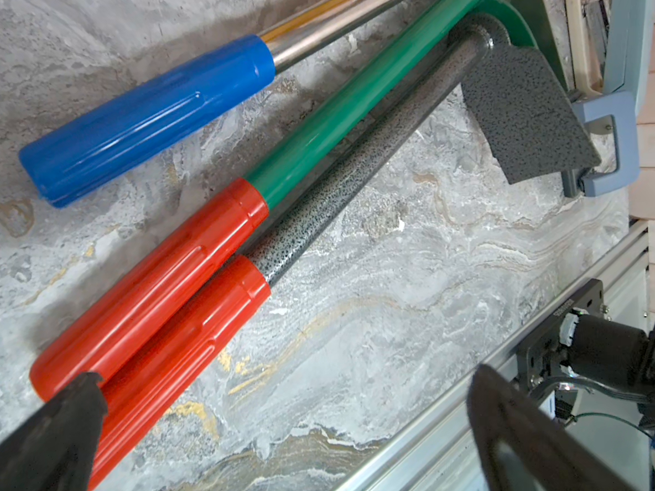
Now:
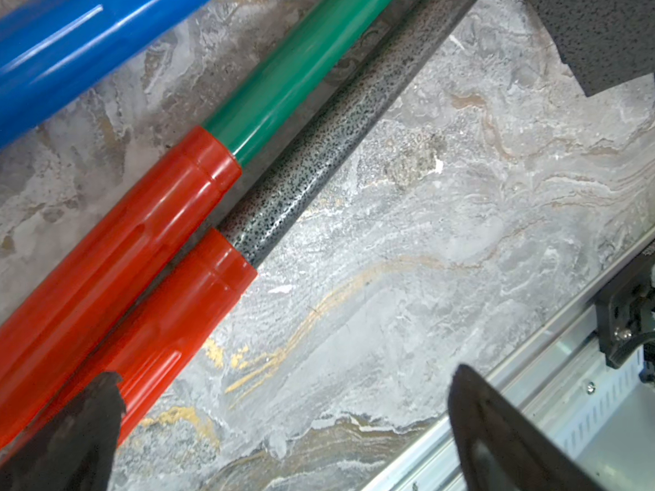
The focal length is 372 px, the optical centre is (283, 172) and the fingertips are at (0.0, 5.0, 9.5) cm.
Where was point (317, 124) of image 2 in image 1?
[321, 185]
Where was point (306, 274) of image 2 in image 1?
[298, 300]
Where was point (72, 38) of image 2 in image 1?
[178, 111]
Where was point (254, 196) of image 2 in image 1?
[274, 233]
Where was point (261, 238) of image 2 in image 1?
[278, 265]
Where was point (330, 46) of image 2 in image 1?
[334, 129]
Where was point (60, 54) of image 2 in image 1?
[169, 120]
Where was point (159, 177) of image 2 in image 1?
[212, 211]
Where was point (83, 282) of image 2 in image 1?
[154, 284]
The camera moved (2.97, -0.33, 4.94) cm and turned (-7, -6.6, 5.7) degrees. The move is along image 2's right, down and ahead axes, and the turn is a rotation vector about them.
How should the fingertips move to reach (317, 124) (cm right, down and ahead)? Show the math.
Match in image 1: (321, 185)
Lens distortion: small
With the camera's turn undone = (321, 185) rotated by (7, 6.6, -5.7) degrees = (364, 133)
Shift in x = 364 - 317 = 47 px
Pixels from centre = 364 - 283 = 81 px
Depth = (focal length · move right - pixels from centre · move ahead) / shift = (372 · 2.97 - 81 · 4.94) / 47 = (1104.84 - 400.14) / 47 = 704.7 / 47 = 15.0 cm
Right of the camera = (x - centre x) · depth / focal length = (317 - 283) · 15.0 / 372 = 1.4 cm
Down from the camera = (y - centre y) · depth / focal length = (124 - 172) · 15.0 / 372 = -1.9 cm
Offset = (right, down, depth) - fingertips = (1.4, -1.9, 15.0) - (0.0, 5.0, 9.5) = (1.4, -6.9, 5.5) cm
If I closed now, would that point be between the fingertips? no
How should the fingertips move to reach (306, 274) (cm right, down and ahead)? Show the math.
Match in image 1: (298, 300)
Lens distortion: small
With the camera's turn undone = (298, 300) rotated by (7, 6.6, -5.7) degrees = (350, 248)
Shift in x = 350 - 306 = 44 px
Pixels from centre = 350 - 283 = 67 px
Depth = (focal length · move right - pixels from centre · move ahead) / shift = (372 · 2.97 - 67 · 4.94) / 44 = (1104.84 - 330.98) / 44 = 773.86 / 44 = 17.6 cm
Right of the camera ≈ 1.1 cm
Down from the camera ≈ 4.5 cm
Offset = (right, down, depth) - fingertips = (1.1, 4.5, 17.6) - (0.0, 5.0, 9.5) = (1.1, -0.5, 8.1) cm
If I closed now, would that point be between the fingertips? no
